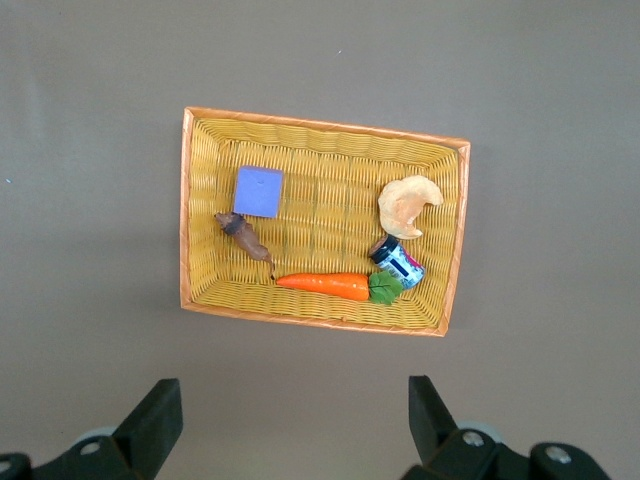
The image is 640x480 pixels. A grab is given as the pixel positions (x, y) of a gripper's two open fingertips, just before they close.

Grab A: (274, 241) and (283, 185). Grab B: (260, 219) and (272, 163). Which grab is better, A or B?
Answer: B

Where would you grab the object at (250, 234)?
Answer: [[226, 202], [285, 215]]

